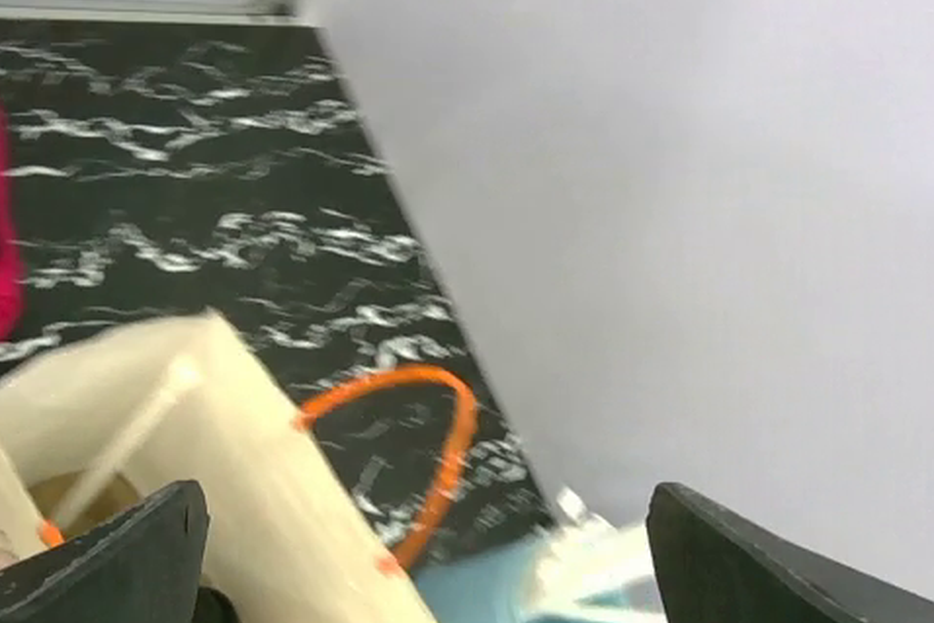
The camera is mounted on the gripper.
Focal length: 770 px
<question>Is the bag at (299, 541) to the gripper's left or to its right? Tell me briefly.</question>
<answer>Left, I think.</answer>
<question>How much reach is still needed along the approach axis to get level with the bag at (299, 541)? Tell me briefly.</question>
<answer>Estimated 11.2 cm.</answer>
